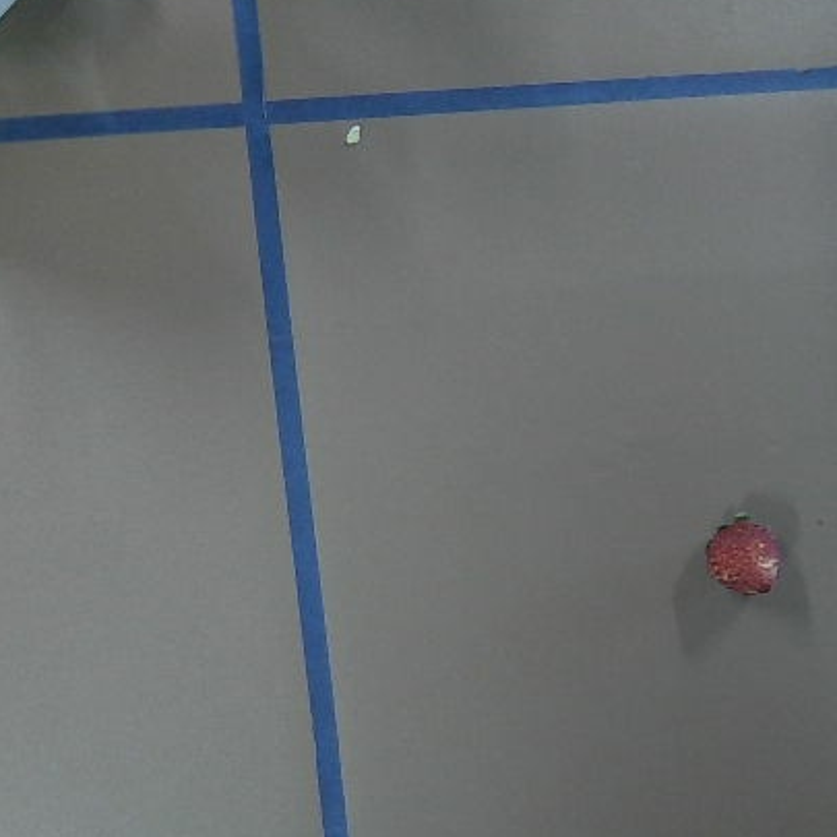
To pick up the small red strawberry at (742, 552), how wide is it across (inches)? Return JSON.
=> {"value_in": 1.2}
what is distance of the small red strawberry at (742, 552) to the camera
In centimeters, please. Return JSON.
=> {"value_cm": 39.2}
